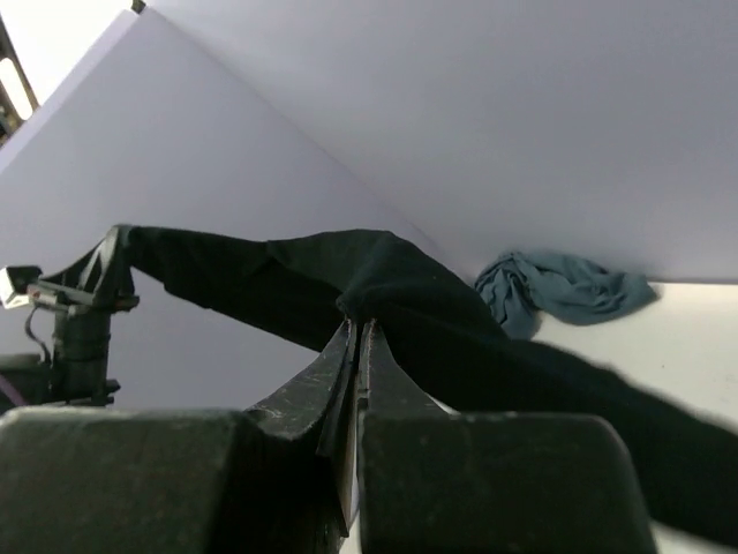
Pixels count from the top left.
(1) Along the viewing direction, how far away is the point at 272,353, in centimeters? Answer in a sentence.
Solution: The camera is 89.6cm from the point at 272,353.
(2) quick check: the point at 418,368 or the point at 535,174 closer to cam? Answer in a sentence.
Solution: The point at 418,368 sits closer.
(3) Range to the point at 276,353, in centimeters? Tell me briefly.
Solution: Estimated at 90.0cm.
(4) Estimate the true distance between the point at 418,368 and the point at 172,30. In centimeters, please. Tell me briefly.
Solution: Just about 85.8cm.
